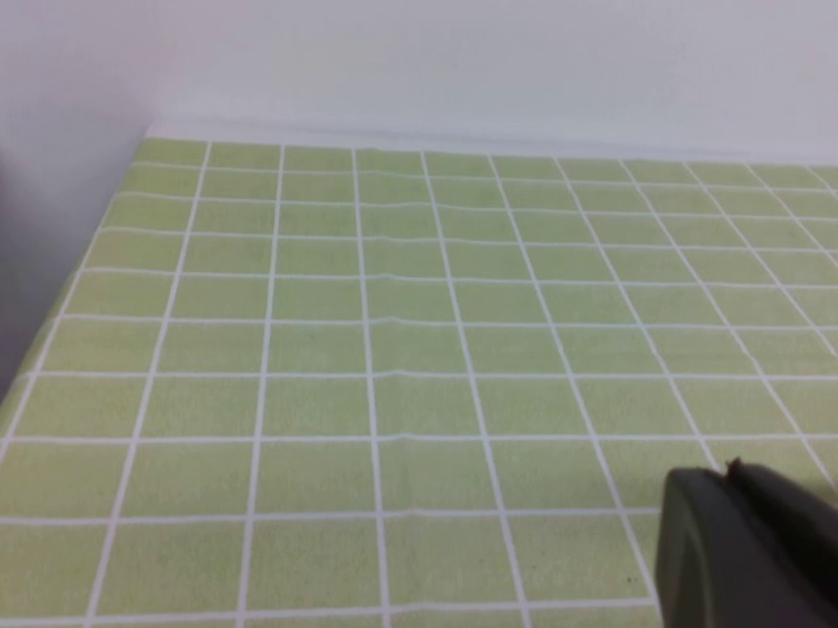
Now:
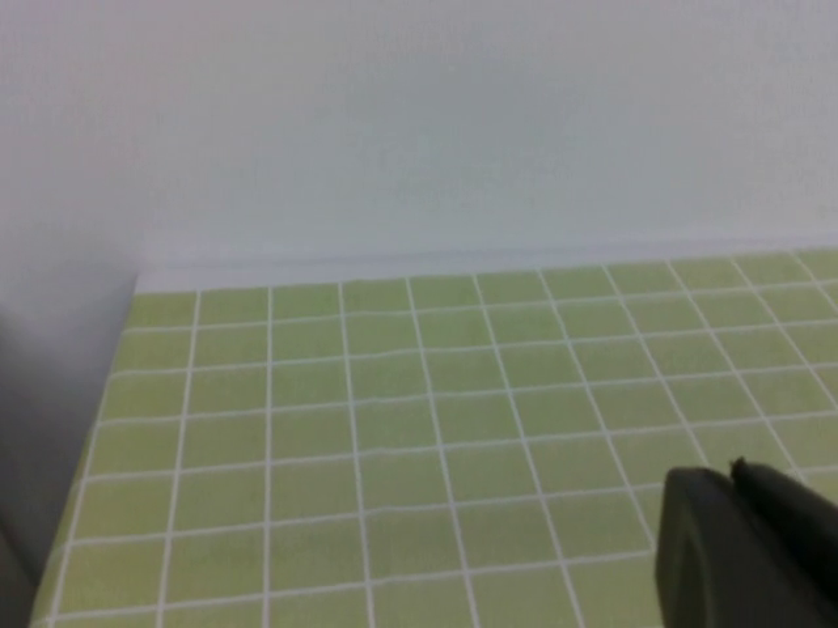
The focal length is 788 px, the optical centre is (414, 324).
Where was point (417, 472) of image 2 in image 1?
[427, 296]
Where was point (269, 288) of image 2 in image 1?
[281, 146]
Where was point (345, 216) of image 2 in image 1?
[363, 80]
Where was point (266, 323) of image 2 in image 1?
[276, 173]
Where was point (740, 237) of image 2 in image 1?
[759, 145]
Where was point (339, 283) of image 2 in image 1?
[353, 149]
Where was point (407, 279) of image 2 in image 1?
[422, 153]
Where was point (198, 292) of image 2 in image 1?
[209, 142]
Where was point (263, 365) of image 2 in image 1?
[272, 204]
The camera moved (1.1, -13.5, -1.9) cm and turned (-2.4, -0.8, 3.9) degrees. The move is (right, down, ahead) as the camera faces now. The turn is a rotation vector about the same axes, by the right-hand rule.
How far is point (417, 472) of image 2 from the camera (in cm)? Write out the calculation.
Match in image 1: (427, 296)
Lens distortion: small
Corrected for the turn = (427, 296) rotated by (2.4, 0.8, -3.9) degrees = (435, 262)
Parallax in y = 262 - 472 = -210 px
Pixels from centre = 262 - 324 = -62 px
Depth = (focal length * move down - pixels from centre * move ahead) / parallax = (788 * (-13.5) - (-62) * (-1.9)) / (-210) = (-10638 - 117.8) / (-210) = -10755.8 / (-210) = 51.2 cm
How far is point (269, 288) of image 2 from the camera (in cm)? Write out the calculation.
Match in image 1: (281, 146)
Lens distortion: small
Corrected for the turn = (281, 146) rotated by (2.4, 0.8, -3.9) degrees = (278, 121)
Parallax in y = 121 - 288 = -167 px
Pixels from centre = 121 - 324 = -203 px
Depth = (focal length * move down - pixels from centre * move ahead) / parallax = (788 * (-13.5) - (-203) * (-1.9)) / (-167) = (-10638 - 385.7) / (-167) = -11023.7 / (-167) = 66.0 cm
